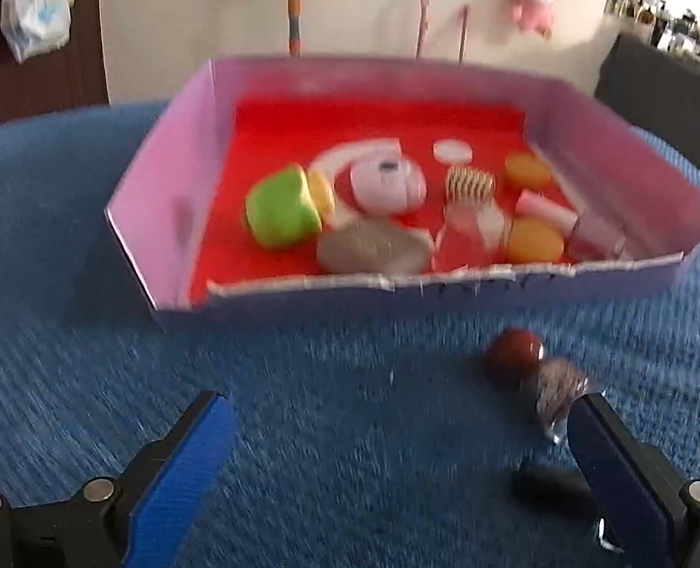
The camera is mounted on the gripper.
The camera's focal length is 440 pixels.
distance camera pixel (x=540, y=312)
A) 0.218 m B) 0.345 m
A)
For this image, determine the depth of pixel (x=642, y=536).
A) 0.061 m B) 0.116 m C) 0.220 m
A)
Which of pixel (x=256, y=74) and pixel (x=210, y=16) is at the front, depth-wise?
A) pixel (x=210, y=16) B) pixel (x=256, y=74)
B)
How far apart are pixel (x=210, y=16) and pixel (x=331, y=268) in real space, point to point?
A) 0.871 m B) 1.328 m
B)
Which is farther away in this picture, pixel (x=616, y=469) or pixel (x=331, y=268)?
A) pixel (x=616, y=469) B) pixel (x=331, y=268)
B)
